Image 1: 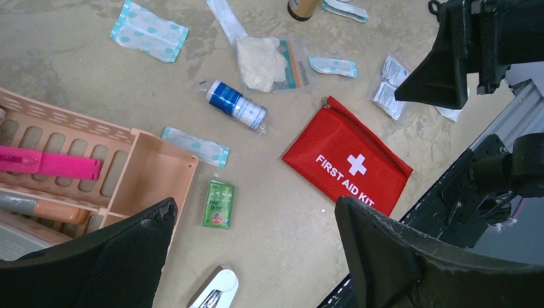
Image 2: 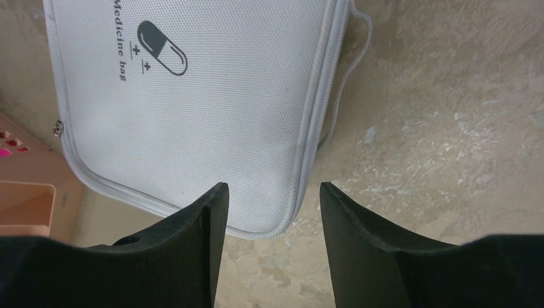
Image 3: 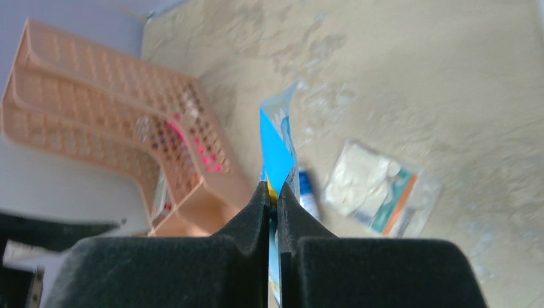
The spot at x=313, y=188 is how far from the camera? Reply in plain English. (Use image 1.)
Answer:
The estimated depth of the spot at x=313, y=188 from the camera is 413 mm.
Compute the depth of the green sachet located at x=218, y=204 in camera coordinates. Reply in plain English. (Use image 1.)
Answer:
The green sachet located at x=218, y=204 is at a depth of 348 mm.
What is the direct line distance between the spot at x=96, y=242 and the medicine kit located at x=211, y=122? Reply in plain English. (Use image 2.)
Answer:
Measured in 3D, the distance from the spot at x=96, y=242 to the medicine kit located at x=211, y=122 is 392 mm.
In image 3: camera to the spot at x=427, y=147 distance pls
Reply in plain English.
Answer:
The distance from the camera to the spot at x=427, y=147 comes out to 309 mm.
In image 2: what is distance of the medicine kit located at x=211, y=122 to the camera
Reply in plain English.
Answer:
From the look of it, the medicine kit located at x=211, y=122 is 181 mm from the camera.
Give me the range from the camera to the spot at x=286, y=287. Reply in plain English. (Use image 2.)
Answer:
The estimated depth of the spot at x=286, y=287 from the camera is 337 mm.
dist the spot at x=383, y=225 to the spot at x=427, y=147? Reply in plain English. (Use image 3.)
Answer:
The straight-line distance between the spot at x=383, y=225 and the spot at x=427, y=147 is 103 mm.
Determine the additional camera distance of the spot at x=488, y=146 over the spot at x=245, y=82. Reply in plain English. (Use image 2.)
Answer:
The spot at x=488, y=146 is farther from the camera than the spot at x=245, y=82 by 56 mm.
